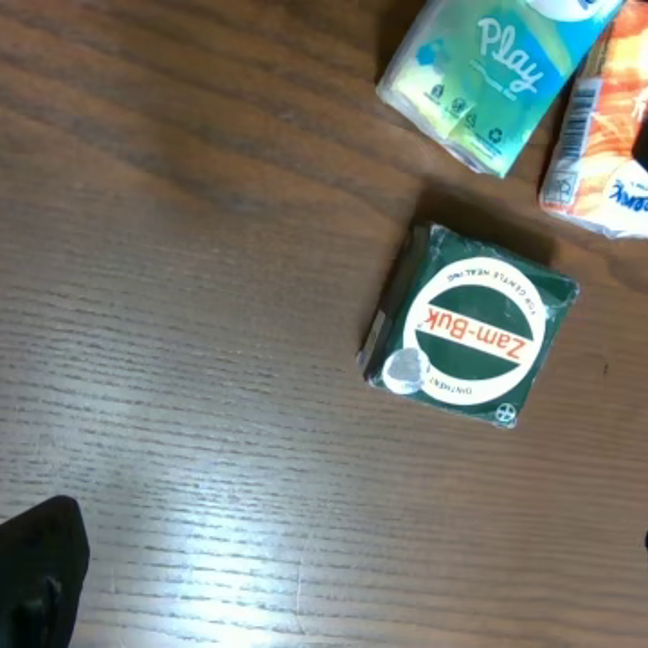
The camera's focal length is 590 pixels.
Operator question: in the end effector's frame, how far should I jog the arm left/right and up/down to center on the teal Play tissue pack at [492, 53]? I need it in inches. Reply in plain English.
It's 1.6 inches to the right and 2.7 inches up.
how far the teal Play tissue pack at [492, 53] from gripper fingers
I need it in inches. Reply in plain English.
6.0 inches from the fingertips.
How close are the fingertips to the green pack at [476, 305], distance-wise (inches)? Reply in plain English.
Around 4.9 inches, I'd say.
